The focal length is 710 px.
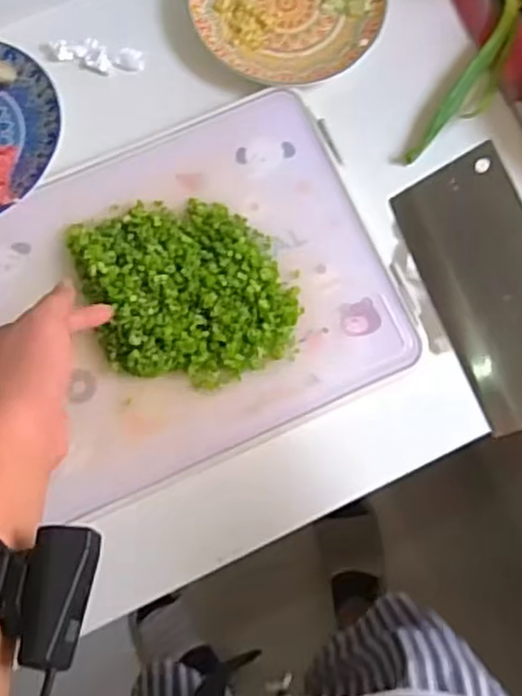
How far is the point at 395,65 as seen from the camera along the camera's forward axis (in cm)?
71.8

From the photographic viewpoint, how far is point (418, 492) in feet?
5.360

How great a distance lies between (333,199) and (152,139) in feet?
0.630

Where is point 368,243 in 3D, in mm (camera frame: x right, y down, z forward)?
(105, -103, 689)

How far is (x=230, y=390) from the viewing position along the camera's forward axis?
66.7 cm

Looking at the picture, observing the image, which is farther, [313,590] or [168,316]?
[313,590]

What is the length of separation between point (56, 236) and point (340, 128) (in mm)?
302

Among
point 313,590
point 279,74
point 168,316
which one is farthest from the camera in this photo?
point 313,590

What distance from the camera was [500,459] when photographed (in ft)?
4.909

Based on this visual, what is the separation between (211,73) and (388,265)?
0.269 meters

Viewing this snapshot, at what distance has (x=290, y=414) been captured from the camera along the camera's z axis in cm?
67.2

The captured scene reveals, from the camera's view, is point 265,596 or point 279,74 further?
point 265,596

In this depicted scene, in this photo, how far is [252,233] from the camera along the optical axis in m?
0.678

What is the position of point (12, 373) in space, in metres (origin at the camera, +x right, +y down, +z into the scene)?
(-0.163, 0.016, 0.468)

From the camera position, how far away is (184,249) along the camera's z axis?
0.661 meters

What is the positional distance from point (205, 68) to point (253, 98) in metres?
0.062

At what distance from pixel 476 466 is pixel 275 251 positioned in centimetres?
101.6

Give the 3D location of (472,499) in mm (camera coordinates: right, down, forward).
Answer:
(450, 317, 1553)

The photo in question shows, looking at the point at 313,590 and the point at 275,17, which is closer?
the point at 275,17

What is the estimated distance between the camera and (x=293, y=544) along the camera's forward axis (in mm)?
1469

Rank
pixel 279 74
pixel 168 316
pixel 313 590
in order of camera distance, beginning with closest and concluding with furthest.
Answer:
pixel 168 316, pixel 279 74, pixel 313 590

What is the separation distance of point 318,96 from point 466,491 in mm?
1090

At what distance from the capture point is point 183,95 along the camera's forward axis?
710 mm
